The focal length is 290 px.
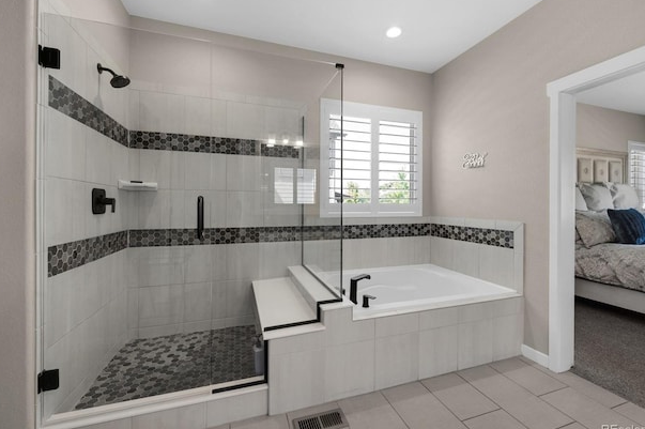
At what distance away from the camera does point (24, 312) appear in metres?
1.31

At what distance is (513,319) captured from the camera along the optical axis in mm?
2224

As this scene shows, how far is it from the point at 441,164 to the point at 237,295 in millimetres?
2457

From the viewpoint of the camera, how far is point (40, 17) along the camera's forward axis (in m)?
1.35

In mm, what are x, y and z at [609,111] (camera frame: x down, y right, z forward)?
(-1589, 4437, 4343)

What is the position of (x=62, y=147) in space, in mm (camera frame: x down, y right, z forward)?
(-345, -1326, 1498)

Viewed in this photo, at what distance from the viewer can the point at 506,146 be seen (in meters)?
2.38

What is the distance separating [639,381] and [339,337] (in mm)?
2033

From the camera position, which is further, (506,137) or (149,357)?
(506,137)

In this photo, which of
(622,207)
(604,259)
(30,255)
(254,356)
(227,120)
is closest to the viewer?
(30,255)

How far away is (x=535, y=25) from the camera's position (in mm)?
2134

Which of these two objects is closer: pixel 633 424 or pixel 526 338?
pixel 633 424

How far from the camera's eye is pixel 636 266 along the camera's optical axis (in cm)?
279

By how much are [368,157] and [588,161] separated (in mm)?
3628

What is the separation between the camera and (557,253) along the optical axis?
199 centimetres

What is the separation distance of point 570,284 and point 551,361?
57 cm

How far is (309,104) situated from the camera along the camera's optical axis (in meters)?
2.33

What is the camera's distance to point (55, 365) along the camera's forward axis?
1.46 m

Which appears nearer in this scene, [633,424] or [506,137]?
[633,424]

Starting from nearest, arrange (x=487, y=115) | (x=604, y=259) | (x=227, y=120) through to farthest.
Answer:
(x=227, y=120) < (x=487, y=115) < (x=604, y=259)

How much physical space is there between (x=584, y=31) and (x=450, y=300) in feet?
6.54

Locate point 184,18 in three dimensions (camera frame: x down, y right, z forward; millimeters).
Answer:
(-1640, -1152, 2421)

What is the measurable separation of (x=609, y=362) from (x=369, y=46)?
326 centimetres
